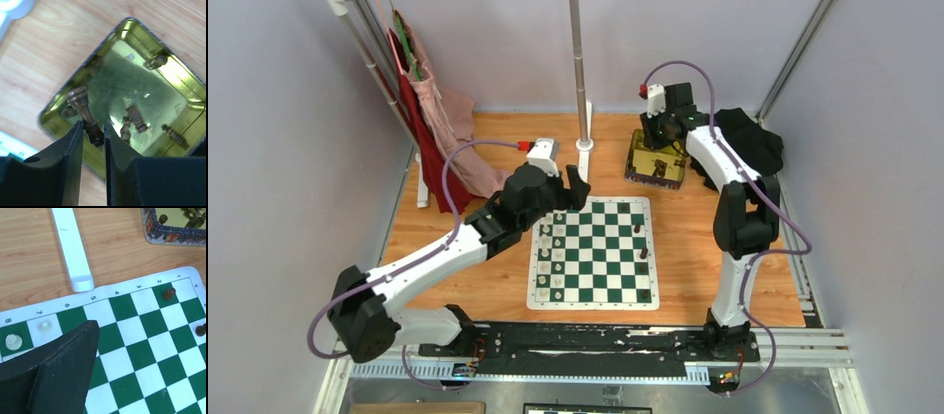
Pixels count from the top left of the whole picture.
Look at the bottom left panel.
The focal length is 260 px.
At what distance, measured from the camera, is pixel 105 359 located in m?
0.363

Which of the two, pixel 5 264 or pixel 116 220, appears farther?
pixel 116 220

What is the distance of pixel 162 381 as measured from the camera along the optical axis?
365mm

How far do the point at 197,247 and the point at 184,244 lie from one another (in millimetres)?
32

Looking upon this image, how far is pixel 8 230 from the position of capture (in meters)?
0.397

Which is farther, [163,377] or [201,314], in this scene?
[201,314]

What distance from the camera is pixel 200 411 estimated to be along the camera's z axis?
360 mm

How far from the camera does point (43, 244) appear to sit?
39.8 centimetres

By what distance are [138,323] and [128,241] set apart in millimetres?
139

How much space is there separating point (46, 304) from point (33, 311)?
0.75 inches

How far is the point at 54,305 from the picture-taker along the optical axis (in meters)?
0.374

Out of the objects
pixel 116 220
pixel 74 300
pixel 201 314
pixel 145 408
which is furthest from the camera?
pixel 116 220

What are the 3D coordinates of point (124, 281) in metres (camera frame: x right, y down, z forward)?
(0.034, -0.045, 0.401)

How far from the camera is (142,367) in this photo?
36.6 cm

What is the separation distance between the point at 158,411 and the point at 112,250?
0.249m

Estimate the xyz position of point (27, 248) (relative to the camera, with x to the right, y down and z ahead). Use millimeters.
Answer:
(-104, -89, 393)

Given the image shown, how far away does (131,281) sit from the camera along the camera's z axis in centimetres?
40.2
